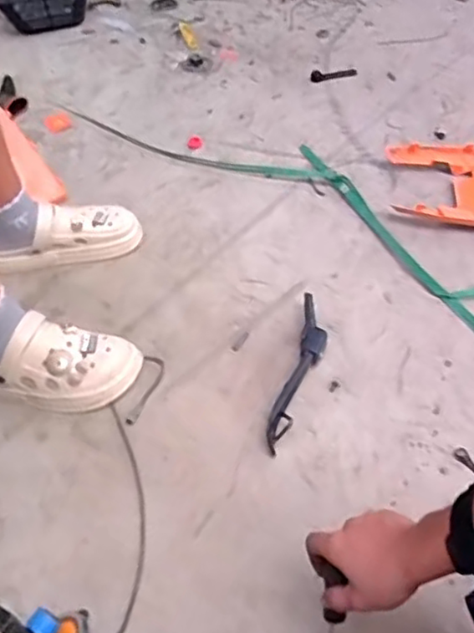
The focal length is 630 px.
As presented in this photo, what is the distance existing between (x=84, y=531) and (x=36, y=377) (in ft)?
0.74

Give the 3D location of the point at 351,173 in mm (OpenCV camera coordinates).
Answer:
(232, -290, 1230)

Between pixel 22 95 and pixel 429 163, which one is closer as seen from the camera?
pixel 429 163

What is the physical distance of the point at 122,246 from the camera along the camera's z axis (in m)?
1.13

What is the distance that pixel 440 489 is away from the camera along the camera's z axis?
32.28 inches

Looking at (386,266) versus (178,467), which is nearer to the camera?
(178,467)

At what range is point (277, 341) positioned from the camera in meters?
0.98

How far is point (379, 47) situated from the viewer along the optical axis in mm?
1593

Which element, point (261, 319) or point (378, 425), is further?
point (261, 319)

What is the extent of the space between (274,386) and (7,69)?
3.775ft

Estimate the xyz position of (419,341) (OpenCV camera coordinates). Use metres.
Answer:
(0.286, 0.039, 0.964)

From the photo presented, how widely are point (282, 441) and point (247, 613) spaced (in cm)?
21.7

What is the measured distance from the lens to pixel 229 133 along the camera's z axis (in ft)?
4.53

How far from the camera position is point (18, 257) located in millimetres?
1114

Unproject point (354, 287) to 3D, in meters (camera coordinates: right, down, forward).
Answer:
(0.200, -0.051, 1.050)

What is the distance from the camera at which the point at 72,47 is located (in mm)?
1683

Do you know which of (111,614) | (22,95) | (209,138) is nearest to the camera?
(111,614)

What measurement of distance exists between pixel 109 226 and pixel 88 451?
40.8 centimetres

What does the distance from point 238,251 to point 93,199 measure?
13.00 inches

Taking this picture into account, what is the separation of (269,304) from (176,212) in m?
0.29

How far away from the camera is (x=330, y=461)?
85.4cm

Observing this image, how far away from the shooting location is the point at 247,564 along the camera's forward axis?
0.78 metres

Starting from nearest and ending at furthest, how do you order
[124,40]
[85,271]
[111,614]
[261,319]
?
[111,614] < [261,319] < [85,271] < [124,40]
